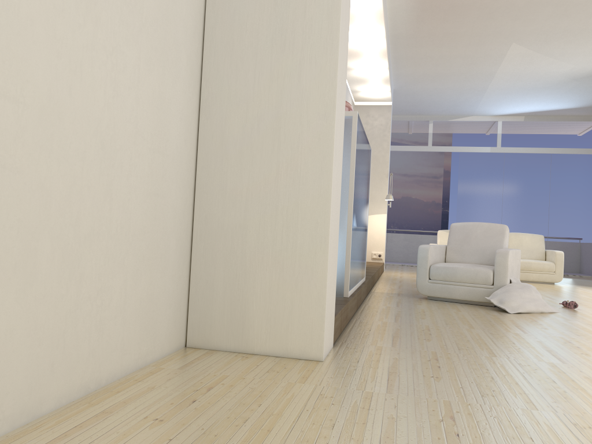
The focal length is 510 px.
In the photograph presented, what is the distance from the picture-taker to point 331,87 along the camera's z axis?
2.54m

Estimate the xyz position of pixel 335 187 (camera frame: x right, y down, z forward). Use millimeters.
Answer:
(199, -176, 2618)

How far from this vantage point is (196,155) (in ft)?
8.80

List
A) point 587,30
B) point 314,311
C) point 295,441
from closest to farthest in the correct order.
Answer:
point 295,441
point 314,311
point 587,30

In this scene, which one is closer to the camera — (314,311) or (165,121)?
(165,121)

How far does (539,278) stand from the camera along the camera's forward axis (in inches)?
339

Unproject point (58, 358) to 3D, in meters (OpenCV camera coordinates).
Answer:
(-0.78, 0.44, 1.67)

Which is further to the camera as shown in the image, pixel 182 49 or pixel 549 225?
pixel 549 225

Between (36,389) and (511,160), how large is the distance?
38.9 feet

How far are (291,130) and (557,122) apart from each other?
11137 millimetres

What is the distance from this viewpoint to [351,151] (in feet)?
12.6

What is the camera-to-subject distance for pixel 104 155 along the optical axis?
6.15 feet

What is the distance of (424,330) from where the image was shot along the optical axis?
11.6ft

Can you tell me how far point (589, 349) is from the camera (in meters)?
3.16

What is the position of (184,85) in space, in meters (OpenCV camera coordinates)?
(-0.54, -0.67, 2.51)

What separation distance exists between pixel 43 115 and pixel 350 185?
2.56m

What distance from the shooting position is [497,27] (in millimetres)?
7007

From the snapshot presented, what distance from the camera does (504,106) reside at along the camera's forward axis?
11.0 meters

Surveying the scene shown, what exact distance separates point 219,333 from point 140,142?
1.05m

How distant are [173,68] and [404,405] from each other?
177 centimetres

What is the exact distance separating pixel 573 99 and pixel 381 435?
34.6 ft

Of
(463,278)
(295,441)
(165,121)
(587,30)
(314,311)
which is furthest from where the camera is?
(587,30)

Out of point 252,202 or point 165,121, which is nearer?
point 165,121
